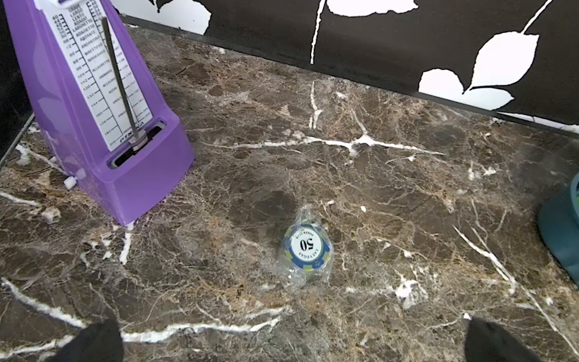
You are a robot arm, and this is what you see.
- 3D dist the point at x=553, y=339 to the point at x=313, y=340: 24.3 cm
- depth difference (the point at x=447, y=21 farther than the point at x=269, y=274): 6.4 cm
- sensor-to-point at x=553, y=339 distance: 34.8 cm
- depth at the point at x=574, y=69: 42.1 cm
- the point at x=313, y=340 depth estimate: 31.3 cm
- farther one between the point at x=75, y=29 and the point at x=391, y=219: The point at x=391, y=219
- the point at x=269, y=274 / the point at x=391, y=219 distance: 14.2 cm
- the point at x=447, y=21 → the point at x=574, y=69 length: 18.6 cm
